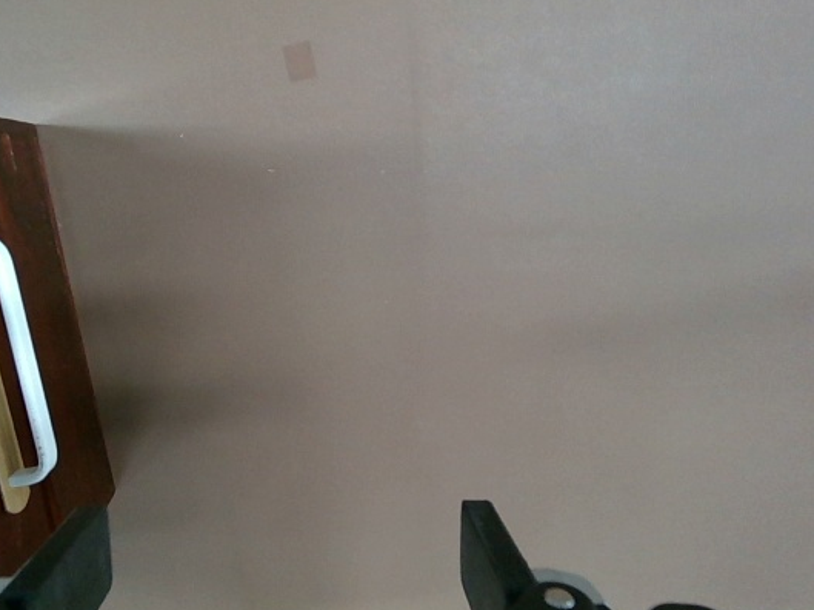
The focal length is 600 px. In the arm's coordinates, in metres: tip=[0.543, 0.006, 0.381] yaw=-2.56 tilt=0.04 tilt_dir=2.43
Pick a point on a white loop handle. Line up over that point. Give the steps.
White loop handle: pixel (5, 276)
Going straight down, the gripper lands at: (305, 268)
Offset right in the image: about -0.188 m
Offset up in the image: about 0.020 m
Image right, in the arm's axes = (cos(yaw), sin(yaw)) = (cos(-2.56), sin(-2.56)) = (-0.836, -0.549)
Image up, in the arm's axes = (-sin(yaw), cos(yaw)) = (0.549, -0.836)
Move = offset right * image right + offset up * image up = -0.188 * (-0.836, -0.549) + 0.020 * (0.549, -0.836) = (0.168, 0.086) m
Goal = tip + move = (0.543, 0.006) + (0.168, 0.086) = (0.711, 0.092) m
Length of the move = sqrt(0.168^2 + 0.086^2) = 0.189 m
Lined up before moving (within 0.02 m)? 0.189 >= 0.02, so no
